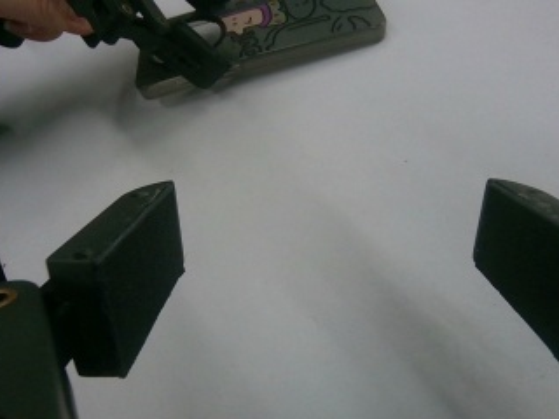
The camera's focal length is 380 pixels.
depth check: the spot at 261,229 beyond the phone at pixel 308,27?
no
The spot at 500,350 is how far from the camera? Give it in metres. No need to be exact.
0.13 metres
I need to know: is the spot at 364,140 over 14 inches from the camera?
no
